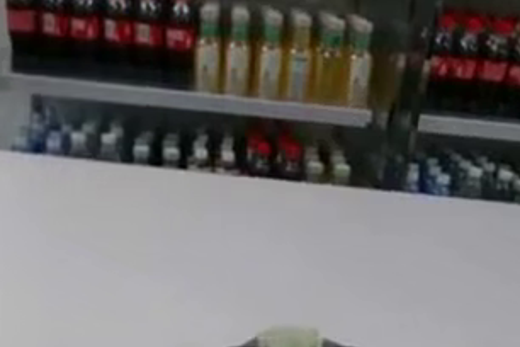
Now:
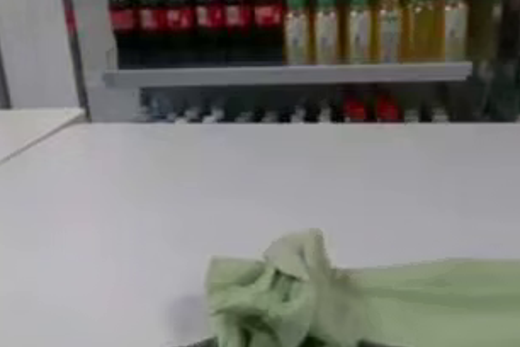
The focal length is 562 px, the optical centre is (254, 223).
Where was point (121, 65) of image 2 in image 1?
[15, 68]
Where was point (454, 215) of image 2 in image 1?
[398, 306]
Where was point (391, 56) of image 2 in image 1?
[297, 96]
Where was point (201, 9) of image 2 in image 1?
[109, 22]
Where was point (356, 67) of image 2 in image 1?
[263, 102]
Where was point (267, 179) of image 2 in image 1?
[202, 246]
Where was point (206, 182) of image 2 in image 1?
[136, 245]
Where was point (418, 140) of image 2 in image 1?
[348, 208]
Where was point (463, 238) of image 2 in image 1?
[411, 337]
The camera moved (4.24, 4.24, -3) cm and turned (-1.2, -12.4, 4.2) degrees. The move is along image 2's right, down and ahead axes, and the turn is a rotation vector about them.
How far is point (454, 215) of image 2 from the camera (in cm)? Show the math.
In image 1: (398, 306)
Lens distortion: small
Without the rotation = (398, 306) rotated by (1.2, 12.4, -4.2) degrees = (543, 284)
Shift in x = 543 - 454 = 89 px
Pixels from centre = 543 - 254 = 289 px
Depth = (focal length × move right - pixels from centre × move ahead) / shift = (562 × 4.24 - 289 × (-3)) / 89 = (2382.88 - (-867)) / 89 = 3249.88 / 89 = 36.5 cm
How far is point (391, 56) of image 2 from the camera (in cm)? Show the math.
In image 1: (297, 96)
Lens distortion: small
Without the rotation = (297, 96) rotated by (1.2, 12.4, -4.2) degrees = (413, 71)
Shift in x = 413 - 391 = 22 px
Pixels from centre = 413 - 254 = 159 px
Depth = (focal length × move right - pixels from centre × move ahead) / shift = (562 × 4.24 - 159 × (-3)) / 22 = (2382.88 - (-477)) / 22 = 2859.88 / 22 = 130.0 cm
